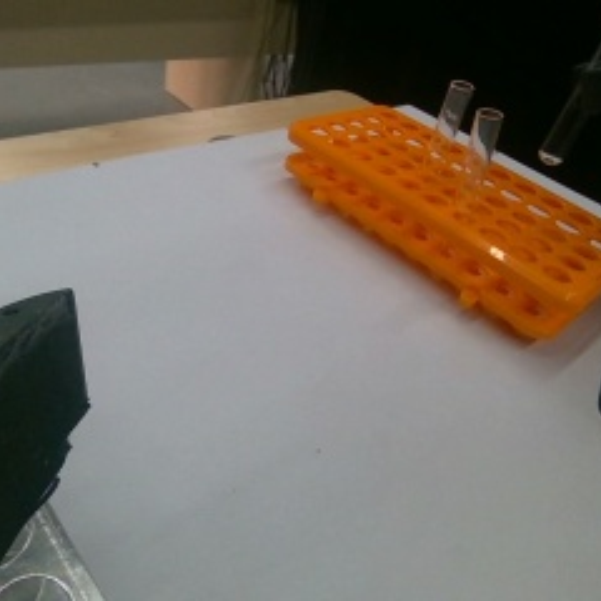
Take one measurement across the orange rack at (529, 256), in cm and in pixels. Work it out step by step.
Physical span ≈ 24.1 cm
Edge pixels: (288, 132), (597, 297)
Span in the image = sqrt((597 - 288)^2 + (297 - 132)^2) = 350 px
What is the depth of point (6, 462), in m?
0.070
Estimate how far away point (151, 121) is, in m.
0.540
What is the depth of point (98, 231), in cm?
35.3
